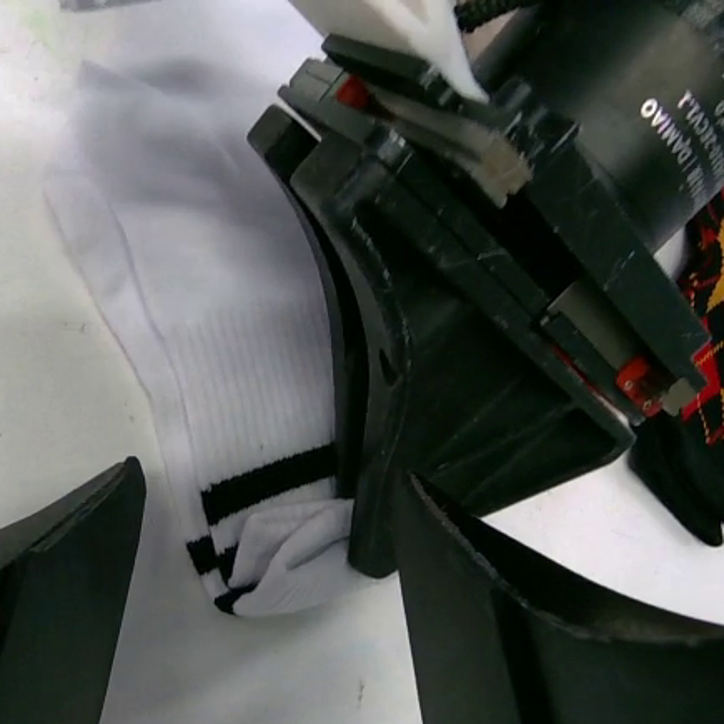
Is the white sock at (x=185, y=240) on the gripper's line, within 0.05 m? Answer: Yes.
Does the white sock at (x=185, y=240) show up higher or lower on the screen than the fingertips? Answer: Higher.
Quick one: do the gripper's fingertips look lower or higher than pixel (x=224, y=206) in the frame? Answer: Lower.
